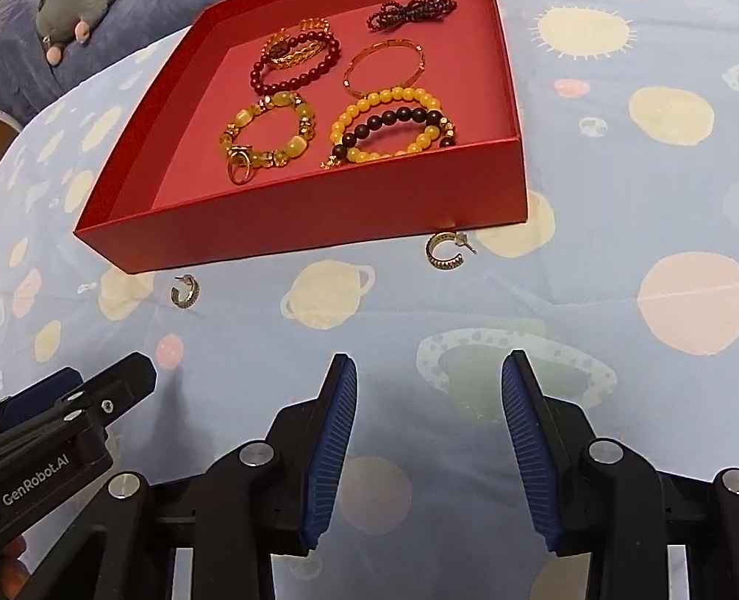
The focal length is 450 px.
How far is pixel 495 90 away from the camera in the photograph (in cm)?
22.5

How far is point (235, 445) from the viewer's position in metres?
0.186

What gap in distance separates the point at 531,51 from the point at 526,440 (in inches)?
9.26

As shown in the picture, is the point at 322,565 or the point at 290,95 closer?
the point at 322,565

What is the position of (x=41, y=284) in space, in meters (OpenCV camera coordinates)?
(-0.273, -0.005, 0.306)

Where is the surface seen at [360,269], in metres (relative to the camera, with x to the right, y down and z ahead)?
(-0.004, -0.013, 0.202)

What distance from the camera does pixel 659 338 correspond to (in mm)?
143

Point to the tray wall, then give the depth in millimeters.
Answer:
[315, 225], 197 millimeters

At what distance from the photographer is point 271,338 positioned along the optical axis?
0.667ft

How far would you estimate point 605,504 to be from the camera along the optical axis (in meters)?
0.066

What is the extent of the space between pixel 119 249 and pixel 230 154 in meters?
0.091

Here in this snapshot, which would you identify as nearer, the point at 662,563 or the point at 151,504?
the point at 662,563

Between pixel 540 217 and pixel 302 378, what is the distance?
12.2 centimetres

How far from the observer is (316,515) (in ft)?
0.254

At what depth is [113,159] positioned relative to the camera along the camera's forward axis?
250 millimetres

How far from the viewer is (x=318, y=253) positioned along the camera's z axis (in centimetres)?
21.5

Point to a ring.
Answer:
(240,168)

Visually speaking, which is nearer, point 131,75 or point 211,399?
point 211,399

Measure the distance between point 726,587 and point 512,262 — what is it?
0.488 feet
